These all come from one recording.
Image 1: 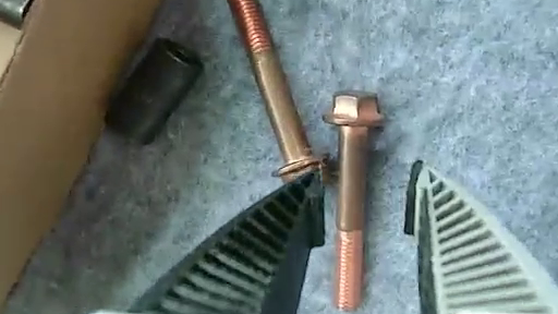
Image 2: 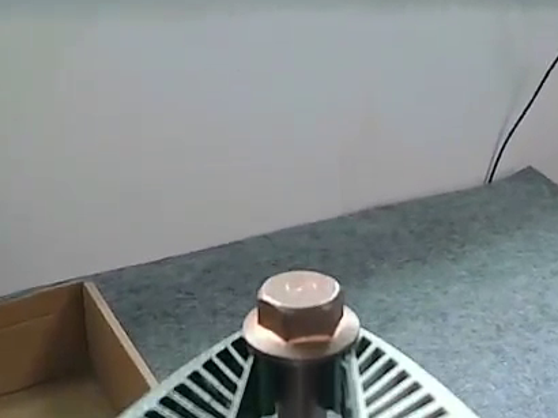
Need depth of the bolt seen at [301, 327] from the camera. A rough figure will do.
0.11m
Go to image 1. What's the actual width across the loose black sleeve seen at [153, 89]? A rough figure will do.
0.02m
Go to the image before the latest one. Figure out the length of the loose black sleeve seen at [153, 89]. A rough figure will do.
0.04m
